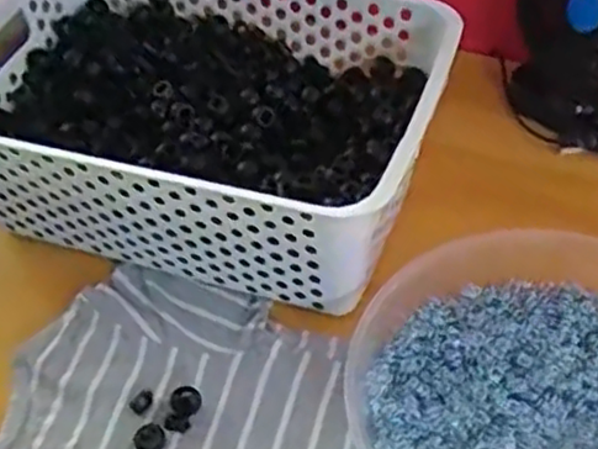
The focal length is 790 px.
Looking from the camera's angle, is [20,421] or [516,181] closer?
[20,421]

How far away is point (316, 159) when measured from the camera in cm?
53.9

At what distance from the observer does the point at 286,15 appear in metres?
0.578

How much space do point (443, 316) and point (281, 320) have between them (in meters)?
0.101

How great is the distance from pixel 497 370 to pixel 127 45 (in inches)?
13.86

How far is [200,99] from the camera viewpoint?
22.42 inches

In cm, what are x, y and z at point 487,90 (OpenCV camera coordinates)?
(14.8, -10.4, 62.5)

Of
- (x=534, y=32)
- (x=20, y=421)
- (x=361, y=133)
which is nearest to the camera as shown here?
(x=20, y=421)

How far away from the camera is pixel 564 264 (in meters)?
0.498

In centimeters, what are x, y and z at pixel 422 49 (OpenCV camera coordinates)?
(8.4, -11.8, 54.8)

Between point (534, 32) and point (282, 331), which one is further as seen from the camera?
point (534, 32)

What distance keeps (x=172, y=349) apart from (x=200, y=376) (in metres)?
0.028

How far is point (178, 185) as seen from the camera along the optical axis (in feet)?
1.432

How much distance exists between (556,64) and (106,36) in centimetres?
33.5

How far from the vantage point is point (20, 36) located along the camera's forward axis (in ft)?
1.922

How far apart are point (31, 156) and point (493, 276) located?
292mm

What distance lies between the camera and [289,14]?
0.577 meters

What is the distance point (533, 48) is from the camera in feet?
1.983

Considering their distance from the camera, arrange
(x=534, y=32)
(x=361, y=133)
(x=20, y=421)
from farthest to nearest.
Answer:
(x=534, y=32) > (x=361, y=133) > (x=20, y=421)

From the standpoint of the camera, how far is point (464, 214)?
551 mm

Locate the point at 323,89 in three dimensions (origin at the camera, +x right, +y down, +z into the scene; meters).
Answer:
(0.018, -0.096, 0.578)

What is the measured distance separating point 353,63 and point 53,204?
23.3 cm

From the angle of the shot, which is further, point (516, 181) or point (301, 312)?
point (516, 181)
